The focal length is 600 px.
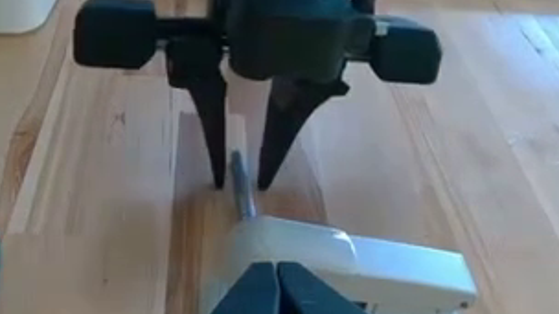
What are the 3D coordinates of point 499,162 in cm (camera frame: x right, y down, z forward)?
(14.2, 0.4, 40.4)

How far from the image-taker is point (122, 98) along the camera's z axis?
405mm

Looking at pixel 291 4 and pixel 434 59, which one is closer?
pixel 291 4

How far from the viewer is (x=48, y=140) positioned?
14.30 inches

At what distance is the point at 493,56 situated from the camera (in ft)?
1.66

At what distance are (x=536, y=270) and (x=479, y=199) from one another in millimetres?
56

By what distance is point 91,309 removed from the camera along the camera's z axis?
0.912ft

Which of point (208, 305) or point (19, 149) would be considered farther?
point (19, 149)

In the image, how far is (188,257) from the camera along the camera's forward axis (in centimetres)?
31.0

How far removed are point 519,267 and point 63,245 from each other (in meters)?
0.25

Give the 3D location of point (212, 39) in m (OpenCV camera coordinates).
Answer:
(-0.034, -0.058, 0.299)

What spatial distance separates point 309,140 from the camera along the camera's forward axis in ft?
1.30

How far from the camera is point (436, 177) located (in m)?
0.39

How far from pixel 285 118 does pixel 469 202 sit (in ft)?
0.42

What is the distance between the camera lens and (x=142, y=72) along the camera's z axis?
43.2cm

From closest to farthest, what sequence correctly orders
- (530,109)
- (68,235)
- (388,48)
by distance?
(388,48)
(68,235)
(530,109)

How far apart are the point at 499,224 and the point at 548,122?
0.407 feet

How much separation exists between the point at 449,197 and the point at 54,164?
240mm

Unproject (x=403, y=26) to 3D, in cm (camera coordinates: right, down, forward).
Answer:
(5.5, -5.8, 27.7)

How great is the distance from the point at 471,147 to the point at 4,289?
0.30 metres

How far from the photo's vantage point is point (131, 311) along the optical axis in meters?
0.28

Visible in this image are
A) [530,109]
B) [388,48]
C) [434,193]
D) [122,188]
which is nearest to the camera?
[388,48]

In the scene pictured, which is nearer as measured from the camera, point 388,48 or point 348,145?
point 388,48
